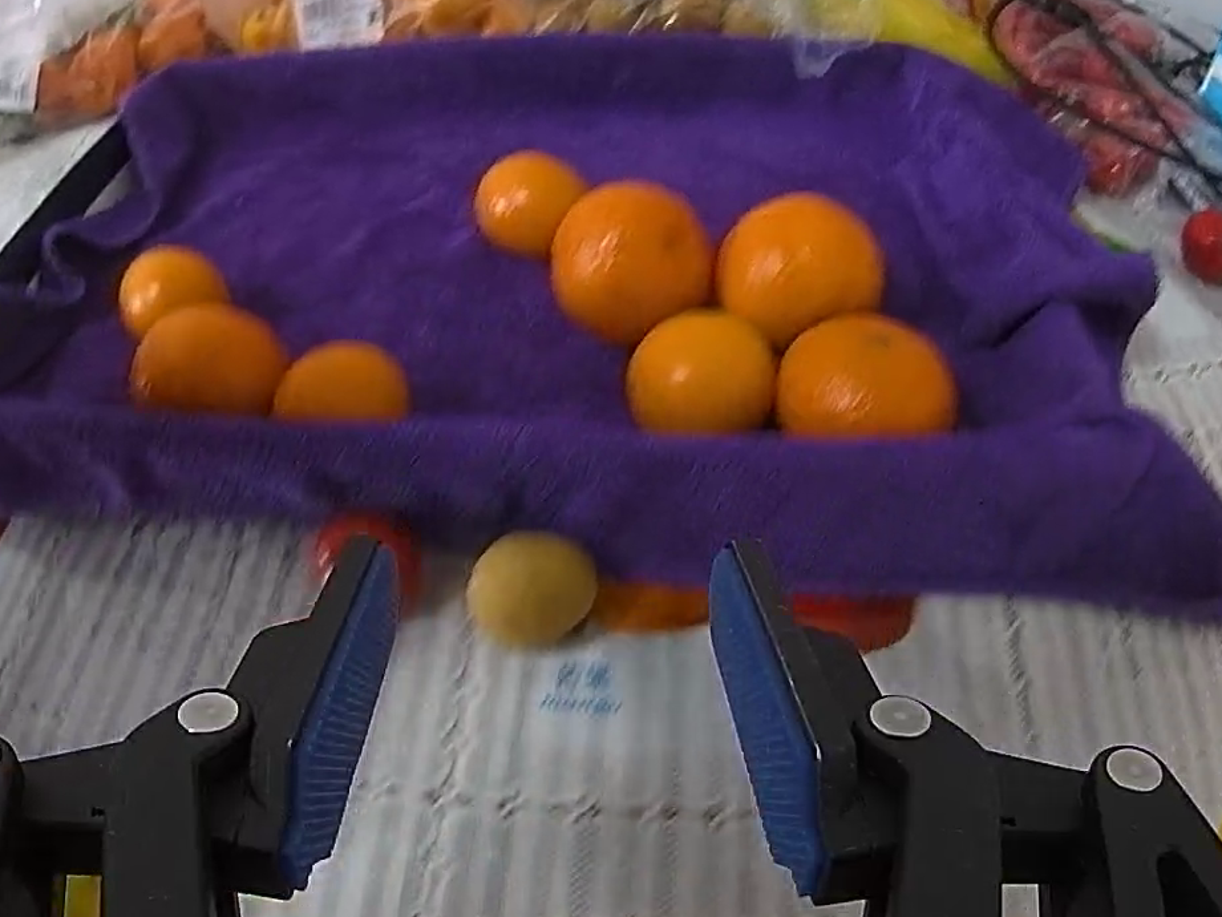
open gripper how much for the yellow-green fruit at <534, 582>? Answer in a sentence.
The breadth of the yellow-green fruit at <534, 582> is about 2.7 cm.
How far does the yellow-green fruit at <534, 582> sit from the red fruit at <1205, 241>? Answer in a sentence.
The actual distance between the red fruit at <1205, 241> and the yellow-green fruit at <534, 582> is close to 26.8 cm.
